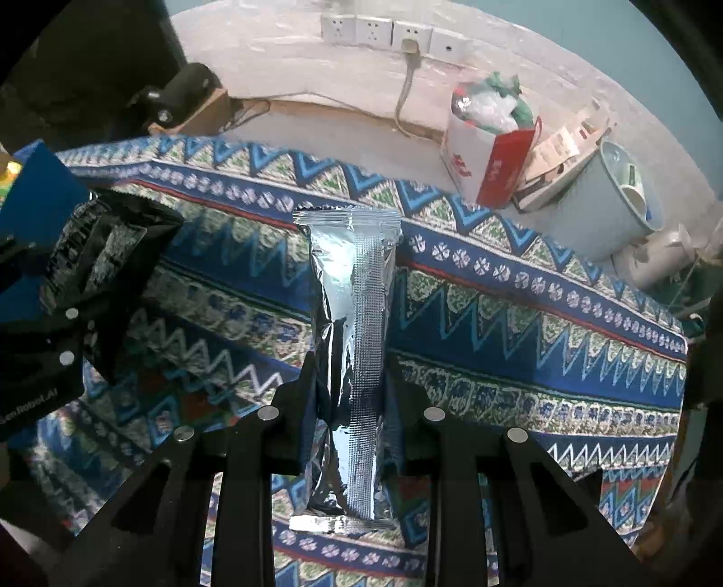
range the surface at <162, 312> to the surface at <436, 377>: 7.1 inches
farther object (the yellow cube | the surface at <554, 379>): not in this picture
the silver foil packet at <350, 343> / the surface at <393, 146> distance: 27.5 inches
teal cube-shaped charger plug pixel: no teal cube-shaped charger plug in view
